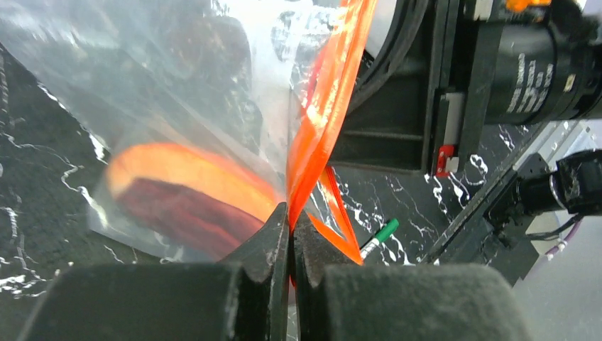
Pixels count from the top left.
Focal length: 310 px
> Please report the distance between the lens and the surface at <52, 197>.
290 millimeters
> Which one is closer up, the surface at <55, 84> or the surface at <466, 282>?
the surface at <466, 282>
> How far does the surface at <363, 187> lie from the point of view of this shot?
414 millimeters
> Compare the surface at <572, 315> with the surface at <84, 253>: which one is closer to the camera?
the surface at <84, 253>
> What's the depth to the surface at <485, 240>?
466 millimeters
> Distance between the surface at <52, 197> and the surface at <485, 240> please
559 millimeters
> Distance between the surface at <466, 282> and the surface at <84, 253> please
341 millimeters
